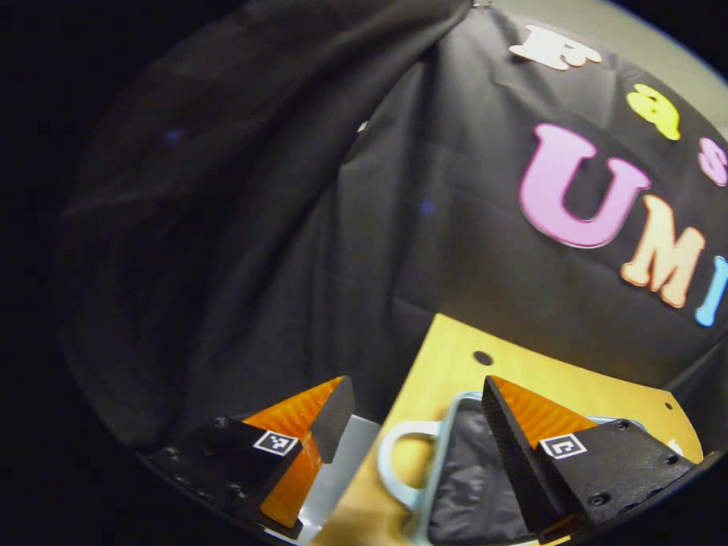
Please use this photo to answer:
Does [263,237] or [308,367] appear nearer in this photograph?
[263,237]

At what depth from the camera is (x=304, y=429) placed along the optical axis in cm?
8.2

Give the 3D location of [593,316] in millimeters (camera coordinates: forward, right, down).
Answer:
(485, 613, 138)

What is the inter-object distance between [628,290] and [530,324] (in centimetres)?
32.2

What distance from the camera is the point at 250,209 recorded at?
0.49m

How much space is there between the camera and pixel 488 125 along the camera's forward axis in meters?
0.47

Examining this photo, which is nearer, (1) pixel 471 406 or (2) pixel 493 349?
(1) pixel 471 406

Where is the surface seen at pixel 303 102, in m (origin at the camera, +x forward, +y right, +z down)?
(0.419, -0.152, -0.397)

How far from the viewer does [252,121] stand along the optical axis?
0.37m

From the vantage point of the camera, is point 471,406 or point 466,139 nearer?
point 471,406

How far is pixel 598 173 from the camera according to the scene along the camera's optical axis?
38.0 cm

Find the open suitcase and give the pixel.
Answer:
(463, 478)

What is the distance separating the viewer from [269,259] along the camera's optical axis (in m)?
0.59

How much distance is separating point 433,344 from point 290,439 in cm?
50.8

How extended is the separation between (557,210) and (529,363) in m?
0.45

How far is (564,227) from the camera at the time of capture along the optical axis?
0.47 metres

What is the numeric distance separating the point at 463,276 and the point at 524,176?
0.33 metres

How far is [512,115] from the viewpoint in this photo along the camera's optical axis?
43.3cm
